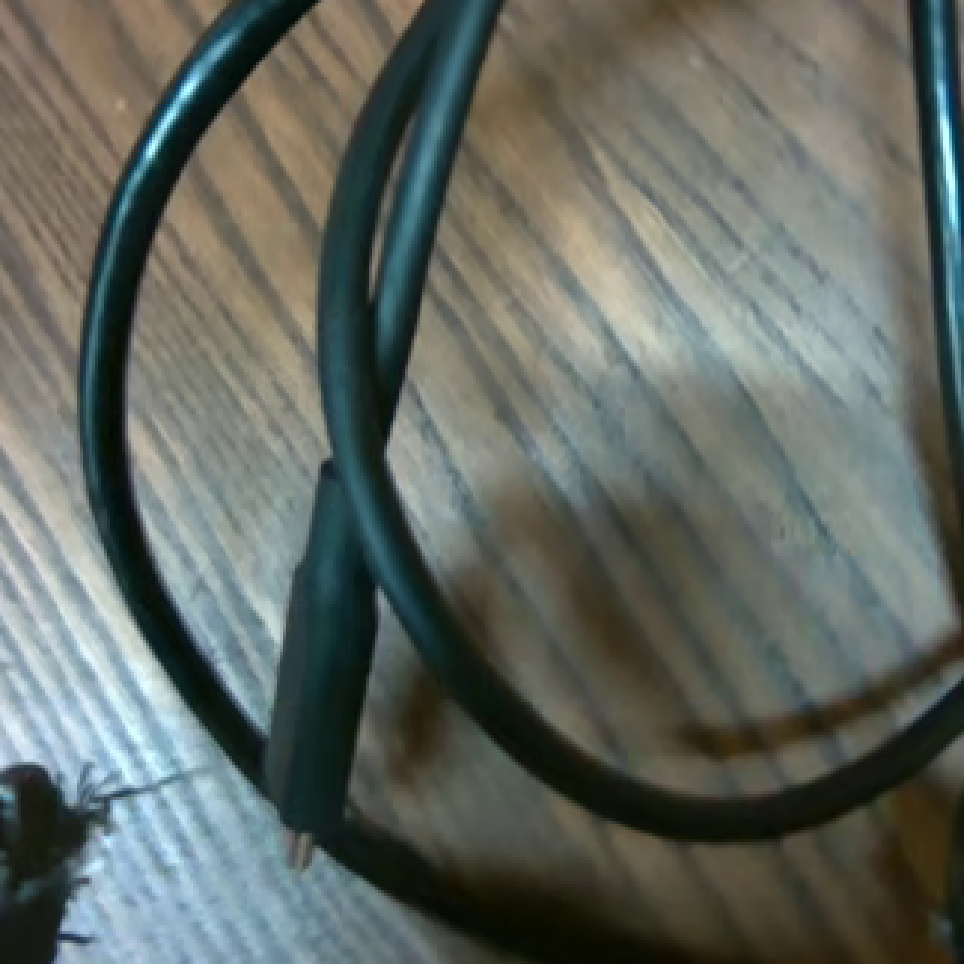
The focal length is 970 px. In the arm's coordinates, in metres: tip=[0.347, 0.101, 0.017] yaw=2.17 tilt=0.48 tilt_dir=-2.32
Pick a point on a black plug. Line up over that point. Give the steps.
Black plug: pixel (325, 667)
Going straight down, the gripper lands at: (549, 753)
Error right in the image ~ -0.016 m
Error up in the image ~ 0.017 m
Image right, in the arm's axes = (cos(yaw), sin(yaw)) = (cos(2.17), sin(2.17)) = (-0.564, 0.826)
Image up, in the arm's axes = (-sin(yaw), cos(yaw)) = (-0.826, -0.564)
Move = error right * image right + error up * image up = -0.016 * (-0.564, 0.826) + 0.017 * (-0.826, -0.564) = (-0.005, -0.023) m
Goal = tip + move = (0.347, 0.101) + (-0.005, -0.023) = (0.342, 0.078) m
Length of the move = sqrt((-0.005)**2 + (-0.023)**2) = 0.024 m
Lined up before moving (within 0.02 m)? 0.024 >= 0.02, so no
